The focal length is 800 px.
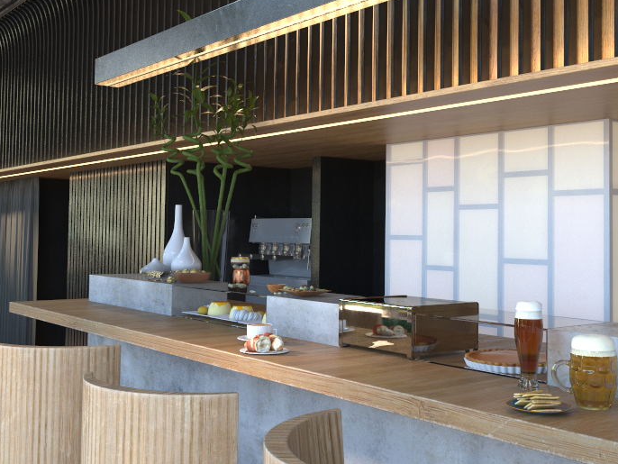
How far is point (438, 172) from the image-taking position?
15.5 feet

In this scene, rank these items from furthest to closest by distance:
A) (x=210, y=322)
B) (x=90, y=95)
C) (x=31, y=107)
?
(x=31, y=107) → (x=90, y=95) → (x=210, y=322)

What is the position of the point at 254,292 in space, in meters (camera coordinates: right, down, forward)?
(-0.23, 0.25, 3.36)

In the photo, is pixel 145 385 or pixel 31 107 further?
pixel 31 107

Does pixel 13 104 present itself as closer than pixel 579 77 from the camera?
No

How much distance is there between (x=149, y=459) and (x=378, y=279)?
456 centimetres

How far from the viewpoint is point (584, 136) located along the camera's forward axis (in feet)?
12.9

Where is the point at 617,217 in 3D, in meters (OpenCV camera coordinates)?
(1.50, -0.07, 3.86)

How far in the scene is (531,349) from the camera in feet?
6.79

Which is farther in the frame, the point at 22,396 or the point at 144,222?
the point at 144,222

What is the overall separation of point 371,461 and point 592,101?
176 cm

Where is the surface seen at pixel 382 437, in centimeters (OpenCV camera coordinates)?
(25, 68, 269)

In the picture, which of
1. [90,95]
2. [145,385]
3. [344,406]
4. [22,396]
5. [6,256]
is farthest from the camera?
[6,256]

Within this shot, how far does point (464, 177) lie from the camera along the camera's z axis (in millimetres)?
4548

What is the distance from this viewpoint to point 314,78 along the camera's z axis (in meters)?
4.02

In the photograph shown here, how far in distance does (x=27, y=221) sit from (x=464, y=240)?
5800mm

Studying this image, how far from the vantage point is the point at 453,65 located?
10.9 ft

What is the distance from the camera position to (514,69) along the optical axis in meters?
3.07

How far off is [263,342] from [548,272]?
1977mm

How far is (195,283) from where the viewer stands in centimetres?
390

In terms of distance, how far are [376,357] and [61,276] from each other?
6.98 meters

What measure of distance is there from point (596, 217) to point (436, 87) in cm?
112

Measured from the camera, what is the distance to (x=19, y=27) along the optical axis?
759 centimetres
